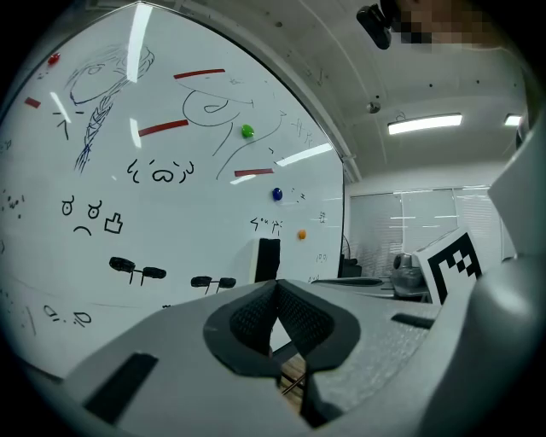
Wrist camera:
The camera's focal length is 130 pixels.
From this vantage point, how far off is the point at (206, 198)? 19.1 cm.
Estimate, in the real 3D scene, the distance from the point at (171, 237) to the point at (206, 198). 8.0 cm.
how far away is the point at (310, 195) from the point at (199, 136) 35.3 cm.
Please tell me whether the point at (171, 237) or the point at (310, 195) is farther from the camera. The point at (310, 195).
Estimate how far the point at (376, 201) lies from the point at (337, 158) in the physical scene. 256.8 cm.
